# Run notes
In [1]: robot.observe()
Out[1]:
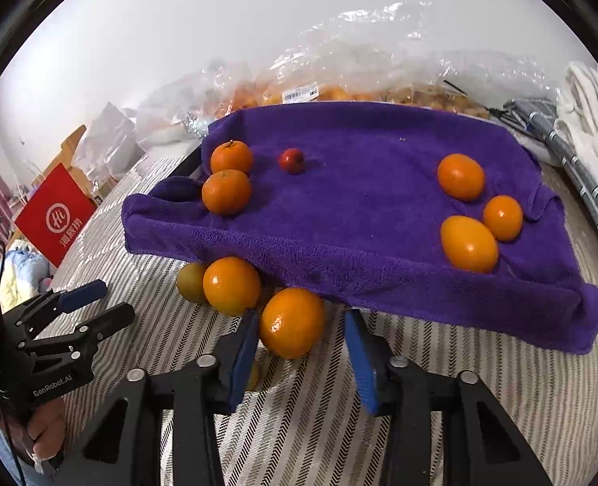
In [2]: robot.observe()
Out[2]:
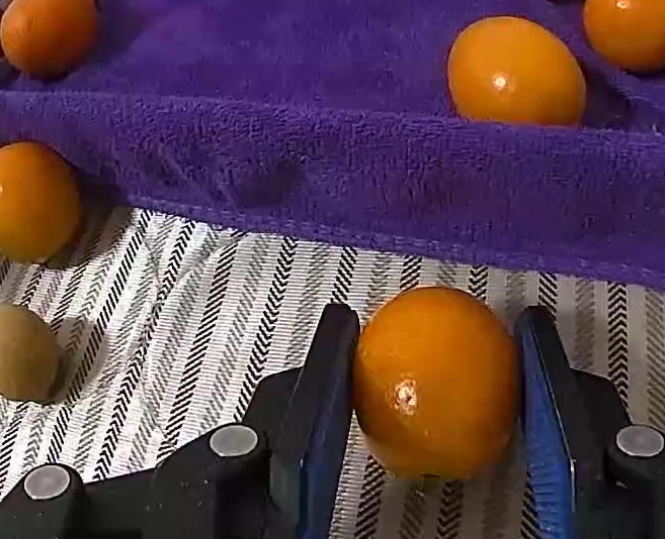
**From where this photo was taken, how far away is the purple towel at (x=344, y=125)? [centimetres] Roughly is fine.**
About 12cm

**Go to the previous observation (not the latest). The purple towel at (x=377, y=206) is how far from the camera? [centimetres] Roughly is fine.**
About 17cm

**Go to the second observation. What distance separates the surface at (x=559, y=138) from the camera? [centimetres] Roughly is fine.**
About 11cm

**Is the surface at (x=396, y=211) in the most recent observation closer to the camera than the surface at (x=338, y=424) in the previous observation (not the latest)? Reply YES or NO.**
NO

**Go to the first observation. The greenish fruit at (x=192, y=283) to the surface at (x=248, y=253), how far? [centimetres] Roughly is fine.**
About 4cm

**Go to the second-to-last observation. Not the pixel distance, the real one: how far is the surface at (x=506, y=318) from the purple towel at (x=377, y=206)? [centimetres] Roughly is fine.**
About 12cm

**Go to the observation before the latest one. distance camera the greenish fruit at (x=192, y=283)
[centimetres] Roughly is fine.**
About 14cm

